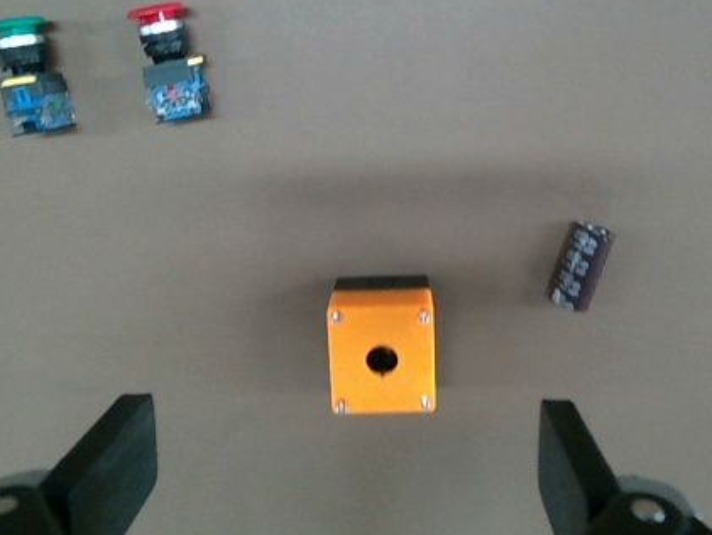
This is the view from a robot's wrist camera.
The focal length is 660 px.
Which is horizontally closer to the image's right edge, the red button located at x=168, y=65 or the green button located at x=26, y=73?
the red button

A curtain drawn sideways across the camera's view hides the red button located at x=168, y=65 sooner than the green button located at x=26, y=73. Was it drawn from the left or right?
right

